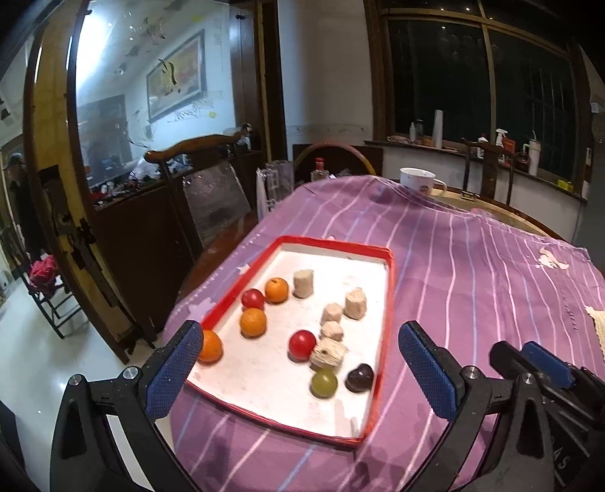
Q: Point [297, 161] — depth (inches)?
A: 77 inches
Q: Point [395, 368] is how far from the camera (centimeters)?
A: 22 centimeters
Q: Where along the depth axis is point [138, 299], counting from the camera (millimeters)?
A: 1020 millimeters
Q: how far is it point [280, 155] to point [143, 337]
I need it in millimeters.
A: 1683 millimeters
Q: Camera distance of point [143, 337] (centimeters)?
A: 110 centimeters
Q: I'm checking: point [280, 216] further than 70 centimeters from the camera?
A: No
